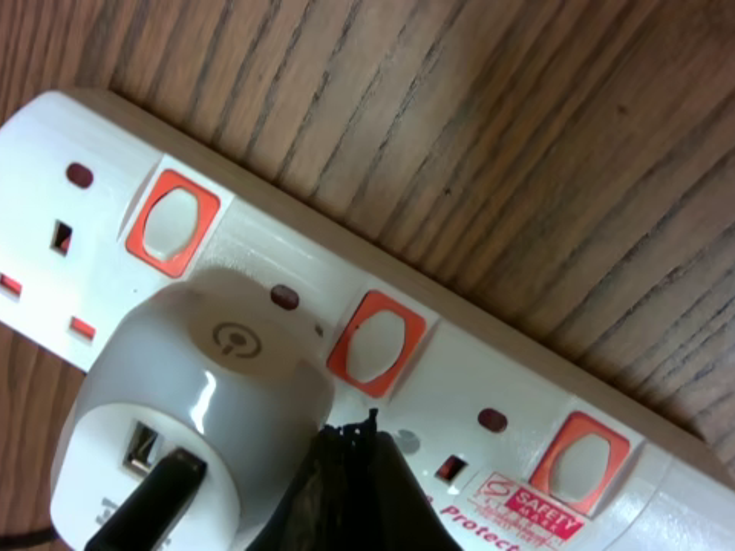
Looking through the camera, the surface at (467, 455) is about five inches away.
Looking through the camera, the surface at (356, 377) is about five inches away.
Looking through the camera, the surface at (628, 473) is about four inches away.
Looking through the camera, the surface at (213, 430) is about three inches away.
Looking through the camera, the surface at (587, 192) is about four inches away.
